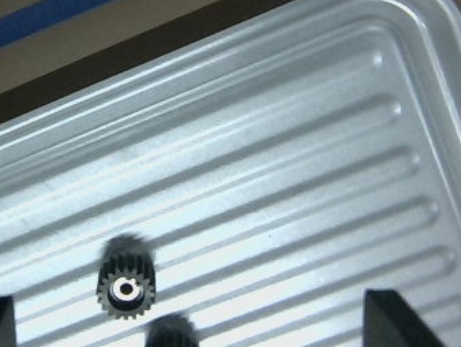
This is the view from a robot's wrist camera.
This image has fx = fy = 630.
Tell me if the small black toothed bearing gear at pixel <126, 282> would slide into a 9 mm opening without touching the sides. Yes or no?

No.

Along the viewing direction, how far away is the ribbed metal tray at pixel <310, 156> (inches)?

9.1

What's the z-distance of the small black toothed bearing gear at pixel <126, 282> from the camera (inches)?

9.3

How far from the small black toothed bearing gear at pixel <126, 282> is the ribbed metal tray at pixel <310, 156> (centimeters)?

8.2

